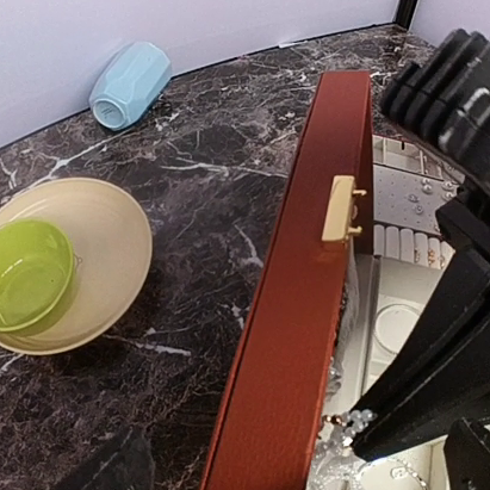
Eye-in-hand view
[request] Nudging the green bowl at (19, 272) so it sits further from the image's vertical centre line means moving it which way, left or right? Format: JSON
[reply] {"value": "left"}
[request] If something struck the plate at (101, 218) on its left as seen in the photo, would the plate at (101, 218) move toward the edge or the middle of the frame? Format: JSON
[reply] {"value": "the middle"}
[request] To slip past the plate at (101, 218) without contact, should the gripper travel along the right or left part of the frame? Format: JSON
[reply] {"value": "right"}
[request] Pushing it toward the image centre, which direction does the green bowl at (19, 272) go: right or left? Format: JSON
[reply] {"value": "right"}
